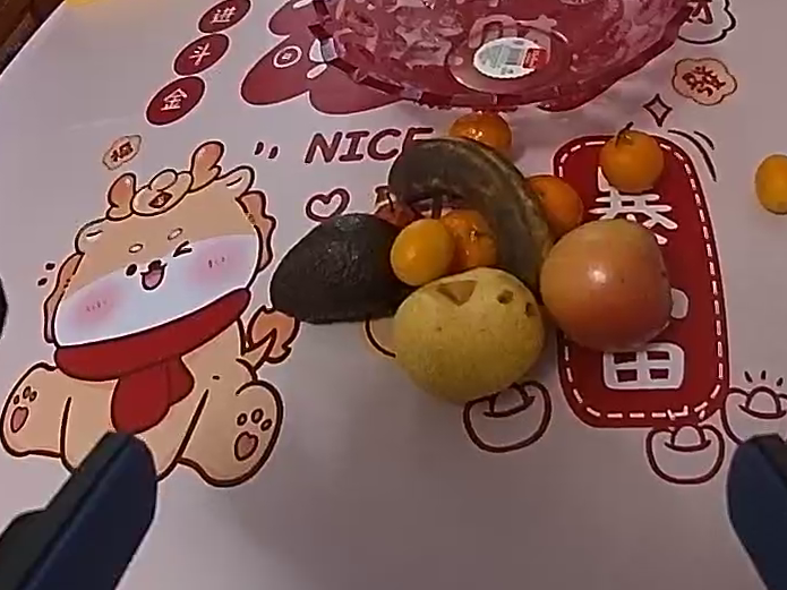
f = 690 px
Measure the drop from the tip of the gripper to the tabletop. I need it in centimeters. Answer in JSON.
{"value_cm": 20.3}
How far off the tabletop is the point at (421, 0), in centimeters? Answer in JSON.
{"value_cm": 2.5}
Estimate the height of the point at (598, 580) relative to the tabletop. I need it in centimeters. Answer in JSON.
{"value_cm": 0.0}
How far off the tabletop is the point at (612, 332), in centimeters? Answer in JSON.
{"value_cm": 3.3}
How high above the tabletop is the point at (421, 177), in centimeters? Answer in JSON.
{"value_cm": 4.1}
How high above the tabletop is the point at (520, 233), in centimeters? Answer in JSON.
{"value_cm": 4.8}
